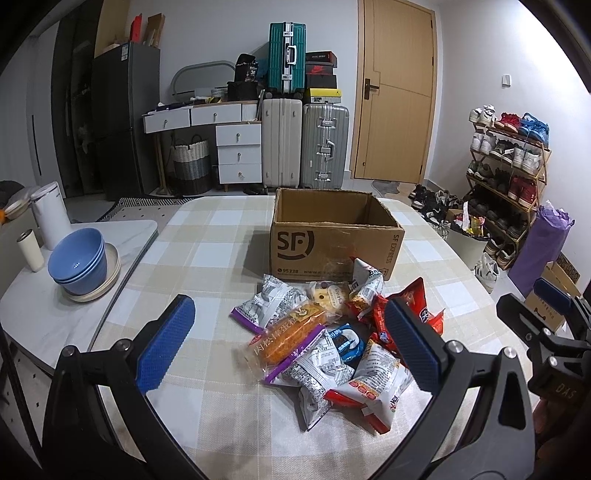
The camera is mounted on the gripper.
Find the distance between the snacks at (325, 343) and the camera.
Maybe 218 millimeters.
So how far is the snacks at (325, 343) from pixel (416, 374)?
They're about 166 millimeters apart.
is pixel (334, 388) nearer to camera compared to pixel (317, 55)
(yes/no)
yes
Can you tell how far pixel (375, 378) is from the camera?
Depth: 173 millimeters.
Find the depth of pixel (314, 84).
Its depth is about 1557 millimeters.
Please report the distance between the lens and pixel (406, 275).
It's roughly 384 millimeters from the lens.
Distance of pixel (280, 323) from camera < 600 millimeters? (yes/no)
yes
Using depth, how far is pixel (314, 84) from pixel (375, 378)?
Straight line: 1927 millimeters.
